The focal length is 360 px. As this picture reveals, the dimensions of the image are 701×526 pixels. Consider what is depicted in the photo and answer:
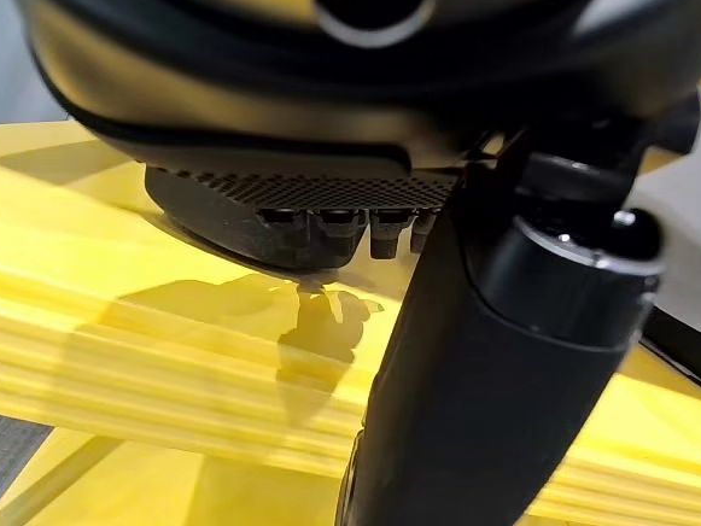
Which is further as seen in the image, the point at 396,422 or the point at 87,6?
the point at 396,422

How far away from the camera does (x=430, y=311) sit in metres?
0.075

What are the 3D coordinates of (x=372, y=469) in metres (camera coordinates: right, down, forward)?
(0.005, 0.051, 0.089)

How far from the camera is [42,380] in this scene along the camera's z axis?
0.434ft

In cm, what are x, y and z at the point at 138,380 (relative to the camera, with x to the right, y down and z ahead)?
(-7.7, 4.3, 13.5)

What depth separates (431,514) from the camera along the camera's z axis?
0.083 meters

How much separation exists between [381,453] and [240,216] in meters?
0.141

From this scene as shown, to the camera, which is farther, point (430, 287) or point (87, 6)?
point (430, 287)

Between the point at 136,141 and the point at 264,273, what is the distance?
0.446ft

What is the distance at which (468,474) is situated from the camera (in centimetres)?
7.7

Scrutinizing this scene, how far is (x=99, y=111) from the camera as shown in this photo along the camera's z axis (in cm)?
6.3

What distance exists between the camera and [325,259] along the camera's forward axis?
0.687 ft

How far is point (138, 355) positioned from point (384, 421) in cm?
9.7

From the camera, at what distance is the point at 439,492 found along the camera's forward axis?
0.264 ft

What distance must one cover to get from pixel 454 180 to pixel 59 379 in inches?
5.88

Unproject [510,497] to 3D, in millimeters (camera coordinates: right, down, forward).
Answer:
(36, 52, 78)

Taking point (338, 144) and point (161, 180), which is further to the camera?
point (161, 180)

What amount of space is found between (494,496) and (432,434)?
0.069 ft

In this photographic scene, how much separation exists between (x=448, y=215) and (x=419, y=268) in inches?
0.52

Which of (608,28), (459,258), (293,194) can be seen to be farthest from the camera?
(293,194)

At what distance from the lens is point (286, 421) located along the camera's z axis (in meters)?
0.135

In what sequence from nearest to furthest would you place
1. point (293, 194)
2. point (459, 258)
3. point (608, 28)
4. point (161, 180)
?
1. point (608, 28)
2. point (459, 258)
3. point (293, 194)
4. point (161, 180)

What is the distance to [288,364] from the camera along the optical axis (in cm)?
14.0
